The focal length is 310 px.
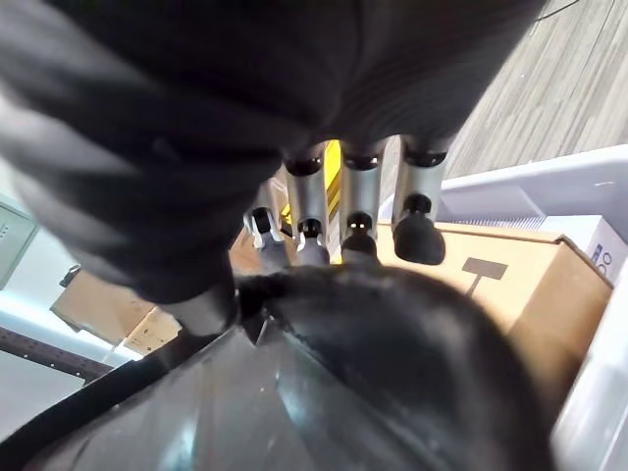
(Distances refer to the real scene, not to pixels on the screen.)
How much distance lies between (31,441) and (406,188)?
17.2 cm

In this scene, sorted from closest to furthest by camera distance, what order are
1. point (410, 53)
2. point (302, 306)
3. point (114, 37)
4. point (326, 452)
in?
point (114, 37), point (410, 53), point (326, 452), point (302, 306)

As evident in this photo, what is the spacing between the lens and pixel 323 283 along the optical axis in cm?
12.4

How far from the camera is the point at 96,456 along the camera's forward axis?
0.361ft

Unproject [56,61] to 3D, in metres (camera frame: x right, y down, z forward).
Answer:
(-0.033, -0.026, 0.042)

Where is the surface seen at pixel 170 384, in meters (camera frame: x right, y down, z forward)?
(-0.052, 0.054, 0.126)

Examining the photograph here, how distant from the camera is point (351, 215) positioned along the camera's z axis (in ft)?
0.443

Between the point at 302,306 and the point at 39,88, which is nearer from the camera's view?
the point at 39,88

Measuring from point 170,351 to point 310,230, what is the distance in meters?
0.080

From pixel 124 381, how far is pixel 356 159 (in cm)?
12.8

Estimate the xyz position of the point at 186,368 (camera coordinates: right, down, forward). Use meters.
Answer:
(-0.047, 0.049, 0.129)

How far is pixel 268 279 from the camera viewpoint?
126 millimetres

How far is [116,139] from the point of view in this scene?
0.165 ft

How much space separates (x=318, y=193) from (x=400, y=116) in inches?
2.26

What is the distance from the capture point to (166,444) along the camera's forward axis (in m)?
0.110

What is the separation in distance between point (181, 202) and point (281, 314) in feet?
0.216

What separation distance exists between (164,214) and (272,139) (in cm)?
2.7

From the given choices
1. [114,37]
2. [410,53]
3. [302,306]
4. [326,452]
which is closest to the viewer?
[114,37]

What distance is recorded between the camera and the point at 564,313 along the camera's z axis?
247 millimetres

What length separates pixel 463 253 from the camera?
31.1 centimetres

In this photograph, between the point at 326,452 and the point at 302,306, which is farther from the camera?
the point at 302,306

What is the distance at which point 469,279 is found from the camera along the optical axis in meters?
0.290

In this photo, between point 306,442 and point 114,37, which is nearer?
point 114,37
